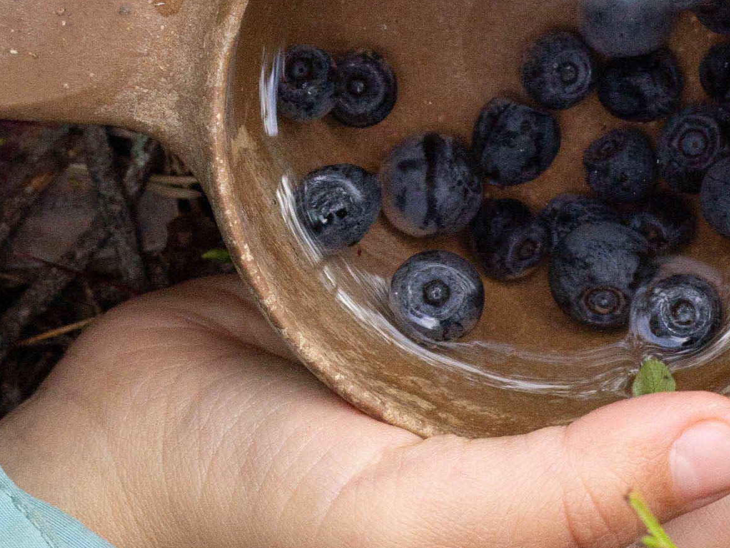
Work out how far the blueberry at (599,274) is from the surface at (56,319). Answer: around 9.6 cm
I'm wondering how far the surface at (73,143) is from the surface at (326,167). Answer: around 6.0 cm
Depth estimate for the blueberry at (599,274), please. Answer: around 36.5 cm
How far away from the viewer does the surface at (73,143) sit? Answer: around 41.0 cm
